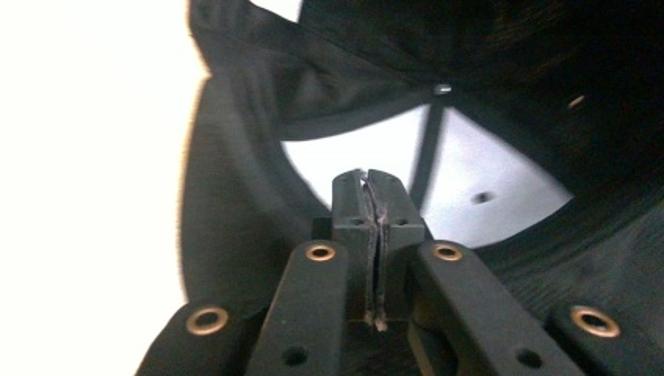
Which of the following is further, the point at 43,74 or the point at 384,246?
the point at 43,74

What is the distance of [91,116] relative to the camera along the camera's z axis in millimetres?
215

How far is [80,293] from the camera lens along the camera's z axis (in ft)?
0.531

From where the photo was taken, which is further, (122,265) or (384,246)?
(122,265)

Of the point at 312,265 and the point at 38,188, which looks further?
the point at 38,188

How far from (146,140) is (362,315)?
0.188 metres

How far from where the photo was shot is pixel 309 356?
4.9cm

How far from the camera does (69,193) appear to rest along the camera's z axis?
0.187 meters

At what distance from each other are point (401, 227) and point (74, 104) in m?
0.239

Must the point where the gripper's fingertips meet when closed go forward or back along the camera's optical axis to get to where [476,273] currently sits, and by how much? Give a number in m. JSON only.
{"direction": "back", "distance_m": 0.045}

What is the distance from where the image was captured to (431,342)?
69 millimetres

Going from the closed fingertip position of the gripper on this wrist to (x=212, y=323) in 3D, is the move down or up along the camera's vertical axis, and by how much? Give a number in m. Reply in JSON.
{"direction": "down", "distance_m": 0.022}

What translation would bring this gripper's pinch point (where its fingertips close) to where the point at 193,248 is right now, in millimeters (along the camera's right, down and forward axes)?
(-84, 30, 71)

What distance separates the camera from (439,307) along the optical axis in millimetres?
63

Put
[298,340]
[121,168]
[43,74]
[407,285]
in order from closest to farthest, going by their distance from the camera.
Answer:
[298,340] < [407,285] < [121,168] < [43,74]

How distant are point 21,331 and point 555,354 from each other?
20.3cm

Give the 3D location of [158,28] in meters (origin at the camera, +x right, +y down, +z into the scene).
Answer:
(-0.137, -0.127, 0.268)

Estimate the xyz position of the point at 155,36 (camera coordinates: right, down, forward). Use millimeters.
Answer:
(-137, -118, 263)

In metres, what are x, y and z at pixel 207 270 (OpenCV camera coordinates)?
(-0.065, 0.043, 0.178)

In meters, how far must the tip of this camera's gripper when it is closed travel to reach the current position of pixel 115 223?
0.146

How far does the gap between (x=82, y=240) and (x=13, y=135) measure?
8.8cm

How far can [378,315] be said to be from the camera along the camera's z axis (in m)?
0.087

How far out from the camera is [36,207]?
180 millimetres

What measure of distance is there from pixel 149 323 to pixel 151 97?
0.488 feet

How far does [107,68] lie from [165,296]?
0.571 feet

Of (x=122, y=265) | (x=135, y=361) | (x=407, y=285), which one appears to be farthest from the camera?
(x=122, y=265)

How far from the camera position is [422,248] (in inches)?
2.97
